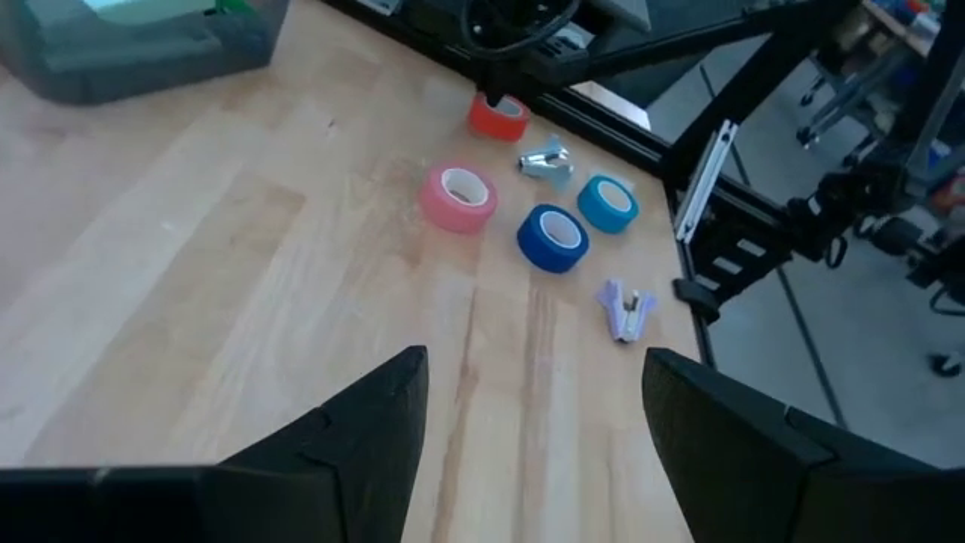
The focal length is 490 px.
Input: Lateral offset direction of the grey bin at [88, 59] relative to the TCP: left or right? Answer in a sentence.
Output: To reach the grey bin at [88, 59], the hand has to go left.
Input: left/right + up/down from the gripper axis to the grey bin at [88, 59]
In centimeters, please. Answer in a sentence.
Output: To line the gripper up with the grey bin at [88, 59] in its own frame, it should move 26.1 centimeters left and 8.0 centimeters up.
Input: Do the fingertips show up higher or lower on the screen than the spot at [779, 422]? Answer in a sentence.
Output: The fingertips are higher in the shot.
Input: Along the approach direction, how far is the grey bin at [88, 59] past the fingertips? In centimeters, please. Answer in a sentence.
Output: The along-axis distance from the fingertips to the grey bin at [88, 59] works out to 23.4 centimeters.
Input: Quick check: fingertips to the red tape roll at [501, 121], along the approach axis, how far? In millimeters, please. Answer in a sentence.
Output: The red tape roll at [501, 121] lies ahead of the gripper tips, along the gripper axis, by 430 millimeters.
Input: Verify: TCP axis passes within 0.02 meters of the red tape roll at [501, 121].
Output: No.
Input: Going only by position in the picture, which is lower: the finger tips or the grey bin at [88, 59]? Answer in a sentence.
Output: In the picture, the finger tips appear lower than the grey bin at [88, 59].
